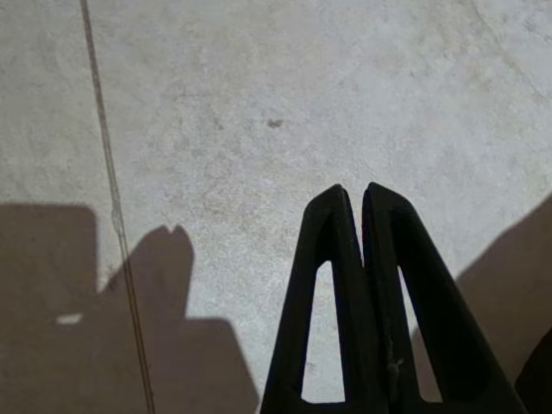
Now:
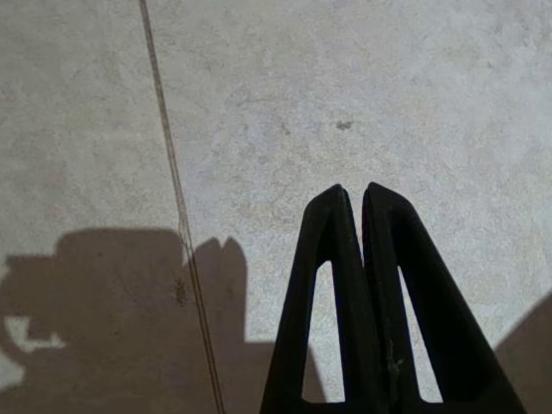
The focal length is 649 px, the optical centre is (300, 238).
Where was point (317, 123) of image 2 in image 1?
[249, 120]
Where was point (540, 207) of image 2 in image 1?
[452, 208]
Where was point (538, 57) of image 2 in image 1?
[456, 69]
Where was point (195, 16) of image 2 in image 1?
[134, 10]
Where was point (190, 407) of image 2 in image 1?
[118, 388]
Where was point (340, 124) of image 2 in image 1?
[271, 122]
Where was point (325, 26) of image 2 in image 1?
[260, 27]
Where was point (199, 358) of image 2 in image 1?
[128, 341]
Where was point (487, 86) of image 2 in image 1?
[409, 93]
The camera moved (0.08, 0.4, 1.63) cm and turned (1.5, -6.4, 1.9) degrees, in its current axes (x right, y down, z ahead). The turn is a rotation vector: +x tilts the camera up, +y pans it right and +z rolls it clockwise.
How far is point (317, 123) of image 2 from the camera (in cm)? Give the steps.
In image 1: (249, 120)
Lens distortion: small
With the camera's turn undone = (249, 120) rotated by (-1.5, 6.4, -1.9) degrees = (318, 138)
Shift in y = 138 - 123 = 15 px
Pixels from centre = 138 - 238 = -100 px
Depth = (focal length * move down - pixels from centre * move ahead) / shift = (649 * 0.4 - (-100) * 1.63) / 15 = (259.6 - (-163)) / 15 = 422.6 / 15 = 28.2 cm
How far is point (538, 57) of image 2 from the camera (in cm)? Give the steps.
In image 1: (456, 69)
Lens distortion: small
With the camera's turn undone = (456, 69) rotated by (-1.5, 6.4, -1.9) degrees = (528, 75)
Shift in y = 75 - 57 = 18 px
Pixels from centre = 75 - 238 = -163 px
Depth = (focal length * move down - pixels from centre * move ahead) / shift = (649 * 0.4 - (-163) * 1.63) / 18 = (259.6 - (-265.69)) / 18 = 525.29 / 18 = 29.2 cm
